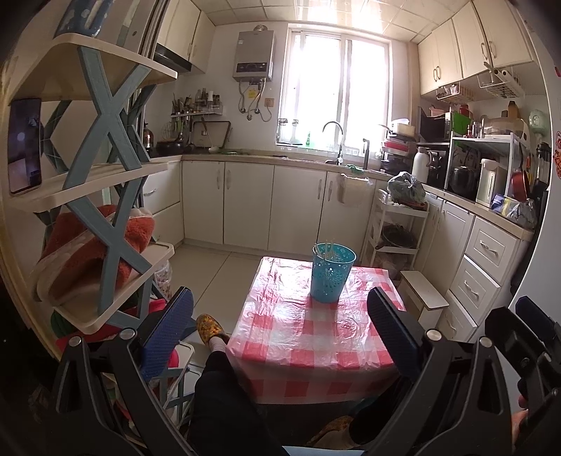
the spot at pixel <168, 101> camera range: 1.68 metres
nearest pick (the spot at pixel <261, 255>, the spot at pixel <181, 320>): The spot at pixel <181, 320>
viewer distance to the spot at pixel <425, 75>: 1.29 metres
line length the spot at pixel <320, 59> to the spot at pixel <181, 320>: 2.41 metres
measured depth of the spot at pixel <320, 59>: 1.67 metres
closer: the spot at pixel <425, 288> or the spot at pixel <163, 296>: The spot at pixel <163, 296>
